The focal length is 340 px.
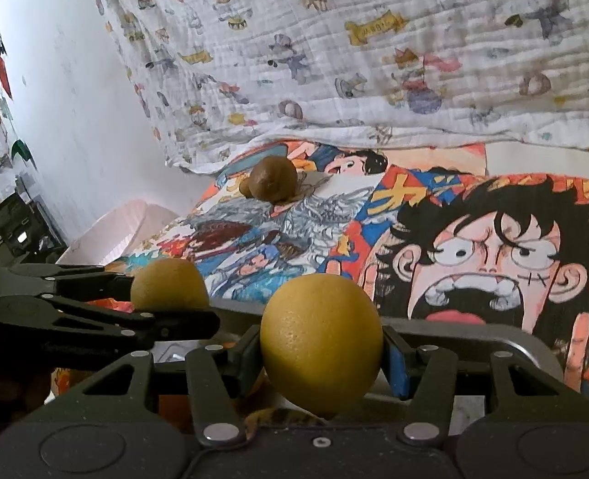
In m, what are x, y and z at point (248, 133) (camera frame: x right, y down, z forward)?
(-0.077, -0.172, 0.536)

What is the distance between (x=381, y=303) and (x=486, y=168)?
19.0cm

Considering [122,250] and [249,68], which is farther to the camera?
[122,250]

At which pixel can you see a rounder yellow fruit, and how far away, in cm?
(321, 343), 11.1 cm

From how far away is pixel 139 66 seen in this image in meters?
0.593

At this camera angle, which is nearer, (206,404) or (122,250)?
(206,404)

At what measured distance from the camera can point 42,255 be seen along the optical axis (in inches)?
122.90

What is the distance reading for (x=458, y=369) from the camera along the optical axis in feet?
0.264

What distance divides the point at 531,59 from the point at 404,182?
0.190 m

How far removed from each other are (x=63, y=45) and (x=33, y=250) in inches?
123.76

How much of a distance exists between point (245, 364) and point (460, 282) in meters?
0.151

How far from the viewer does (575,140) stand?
0.827ft

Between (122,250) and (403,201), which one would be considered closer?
(403,201)

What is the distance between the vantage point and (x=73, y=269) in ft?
0.711

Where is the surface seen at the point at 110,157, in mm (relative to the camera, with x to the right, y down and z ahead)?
(-613, -273, 995)

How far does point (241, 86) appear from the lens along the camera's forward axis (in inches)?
18.78

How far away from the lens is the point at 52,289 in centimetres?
16.6

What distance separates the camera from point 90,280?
0.716 feet
